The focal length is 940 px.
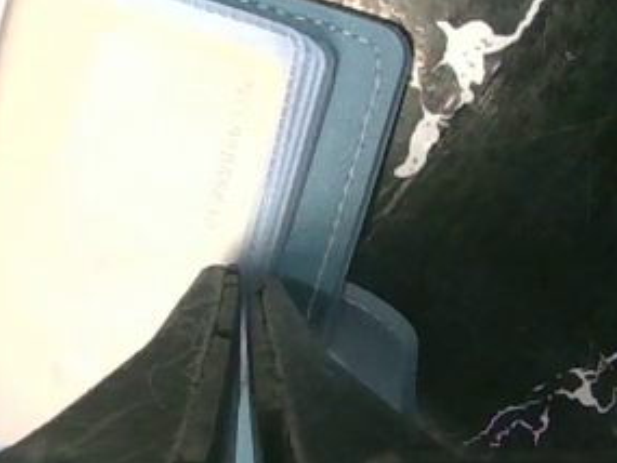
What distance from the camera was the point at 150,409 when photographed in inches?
3.50

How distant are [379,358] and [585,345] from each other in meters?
0.032

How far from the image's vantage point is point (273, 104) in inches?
5.56

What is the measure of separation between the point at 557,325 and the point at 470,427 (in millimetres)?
23

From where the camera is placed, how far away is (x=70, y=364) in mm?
165

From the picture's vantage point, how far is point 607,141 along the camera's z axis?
134 mm

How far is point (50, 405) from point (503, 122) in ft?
0.310

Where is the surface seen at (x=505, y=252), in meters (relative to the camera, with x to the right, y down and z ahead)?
(0.029, 0.003, 0.143)

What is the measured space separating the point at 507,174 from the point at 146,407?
0.072 m

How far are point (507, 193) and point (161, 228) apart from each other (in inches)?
2.16

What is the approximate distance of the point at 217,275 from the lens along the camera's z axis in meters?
0.141

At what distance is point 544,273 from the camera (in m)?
0.142

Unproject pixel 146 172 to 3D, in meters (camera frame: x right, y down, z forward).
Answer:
(-0.026, -0.010, 0.150)

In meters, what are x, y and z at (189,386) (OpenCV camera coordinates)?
(-0.012, 0.016, 0.097)

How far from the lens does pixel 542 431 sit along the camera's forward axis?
15.0 centimetres

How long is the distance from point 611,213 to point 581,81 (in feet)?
0.064

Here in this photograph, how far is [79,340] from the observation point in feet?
0.534

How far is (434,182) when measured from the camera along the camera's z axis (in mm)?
143
